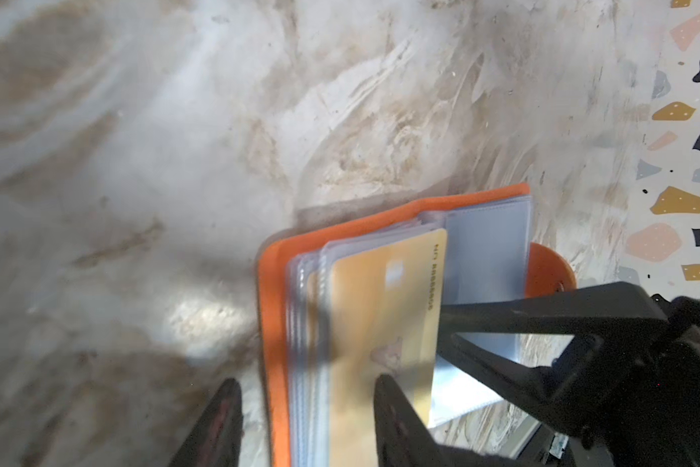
(1) Report the distance the gold credit card at (379, 307) lies ahead of the fingertips along the gripper's heading. (Unit: inches) A rough figure will do.
Solution: 1
(2) I need to point straight at the gold credit card at (379, 307). How much left/right, how much up/down? (Unit: inches) A rough figure will do. Positive means right and down.
Solution: [1, 0]
